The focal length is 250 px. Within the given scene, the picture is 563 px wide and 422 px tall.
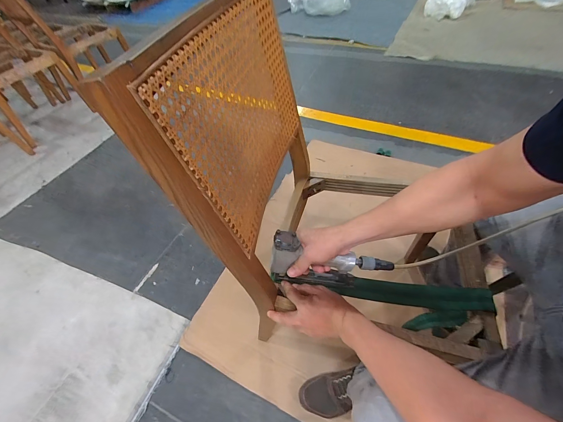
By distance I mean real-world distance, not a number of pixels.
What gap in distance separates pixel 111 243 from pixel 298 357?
97.3 centimetres

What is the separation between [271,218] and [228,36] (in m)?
0.93

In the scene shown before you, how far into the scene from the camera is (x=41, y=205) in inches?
54.59

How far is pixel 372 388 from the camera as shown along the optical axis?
1.329 ft

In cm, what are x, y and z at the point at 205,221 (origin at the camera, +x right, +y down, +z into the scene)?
(-9.6, 1.3, 31.5)

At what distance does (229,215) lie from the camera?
351 mm

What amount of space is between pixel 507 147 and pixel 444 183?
0.273 ft

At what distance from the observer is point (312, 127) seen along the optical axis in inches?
65.45

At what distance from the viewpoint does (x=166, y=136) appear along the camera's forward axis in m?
0.24

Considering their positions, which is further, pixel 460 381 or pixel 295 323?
pixel 295 323

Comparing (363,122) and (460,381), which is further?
(363,122)

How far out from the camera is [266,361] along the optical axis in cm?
84.1

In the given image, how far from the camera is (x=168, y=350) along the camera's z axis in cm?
88.0

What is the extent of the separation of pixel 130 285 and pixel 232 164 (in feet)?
3.15

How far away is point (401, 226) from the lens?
1.381 ft

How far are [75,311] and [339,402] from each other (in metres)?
1.02

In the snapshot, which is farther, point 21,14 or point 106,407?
point 21,14

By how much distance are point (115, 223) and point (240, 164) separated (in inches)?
44.51

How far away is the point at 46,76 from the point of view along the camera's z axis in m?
1.98

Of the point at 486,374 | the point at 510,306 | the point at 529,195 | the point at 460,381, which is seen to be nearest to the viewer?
the point at 460,381

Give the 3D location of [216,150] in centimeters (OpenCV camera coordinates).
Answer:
(-8.5, -8.0, 32.7)

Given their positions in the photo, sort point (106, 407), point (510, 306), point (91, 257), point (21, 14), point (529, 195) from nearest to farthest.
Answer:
point (529, 195)
point (106, 407)
point (510, 306)
point (91, 257)
point (21, 14)

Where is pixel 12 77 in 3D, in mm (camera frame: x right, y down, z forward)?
(-1632, -811, 1515)
